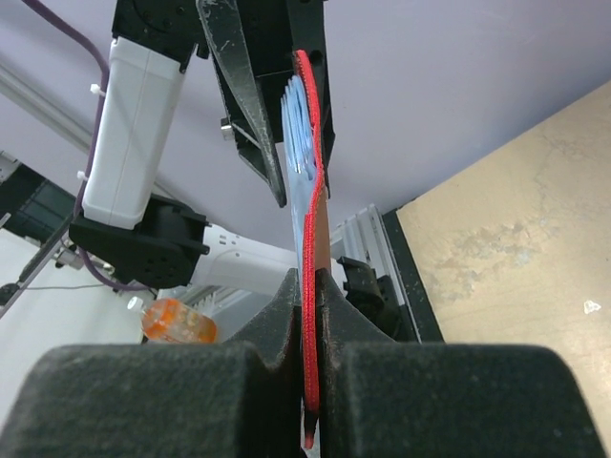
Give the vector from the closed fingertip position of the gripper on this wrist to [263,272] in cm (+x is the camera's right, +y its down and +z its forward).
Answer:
(-5.7, 3.1, 30.6)

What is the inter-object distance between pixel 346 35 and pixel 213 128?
0.882 feet

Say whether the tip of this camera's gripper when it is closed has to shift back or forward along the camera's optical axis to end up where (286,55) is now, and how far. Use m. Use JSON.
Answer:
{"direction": "forward", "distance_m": 0.085}

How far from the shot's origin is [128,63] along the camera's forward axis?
0.942 feet

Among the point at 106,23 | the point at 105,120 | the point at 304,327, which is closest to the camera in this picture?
the point at 304,327

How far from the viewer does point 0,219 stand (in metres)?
0.972

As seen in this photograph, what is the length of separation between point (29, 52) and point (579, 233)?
0.833 m

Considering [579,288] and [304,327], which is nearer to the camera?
[304,327]

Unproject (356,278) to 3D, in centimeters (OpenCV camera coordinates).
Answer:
(6.1, 6.1, 51.6)

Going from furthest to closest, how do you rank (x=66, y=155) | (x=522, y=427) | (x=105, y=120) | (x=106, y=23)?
(x=66, y=155), (x=106, y=23), (x=105, y=120), (x=522, y=427)

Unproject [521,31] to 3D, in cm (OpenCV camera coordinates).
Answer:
(33.0, -32.0, 58.2)

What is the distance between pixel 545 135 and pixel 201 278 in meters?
0.596

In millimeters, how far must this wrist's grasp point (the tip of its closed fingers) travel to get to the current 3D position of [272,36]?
157

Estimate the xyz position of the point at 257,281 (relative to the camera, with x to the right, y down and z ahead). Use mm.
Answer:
(-67, 59, 460)

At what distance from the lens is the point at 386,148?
710 millimetres

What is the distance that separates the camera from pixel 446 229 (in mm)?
649

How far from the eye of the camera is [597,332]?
0.419 m

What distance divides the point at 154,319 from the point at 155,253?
482 mm

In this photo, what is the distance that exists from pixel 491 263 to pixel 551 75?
13.71 inches

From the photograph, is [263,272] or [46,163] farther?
[46,163]

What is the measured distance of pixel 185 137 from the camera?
67.0 cm

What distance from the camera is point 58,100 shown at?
23.93 inches

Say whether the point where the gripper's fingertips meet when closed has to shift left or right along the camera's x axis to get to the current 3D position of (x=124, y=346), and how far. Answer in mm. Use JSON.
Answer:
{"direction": "left", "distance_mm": 16}

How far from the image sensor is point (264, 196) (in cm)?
76.0

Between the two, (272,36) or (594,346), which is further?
(594,346)

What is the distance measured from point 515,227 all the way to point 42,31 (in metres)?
0.759

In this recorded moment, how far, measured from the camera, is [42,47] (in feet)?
1.827
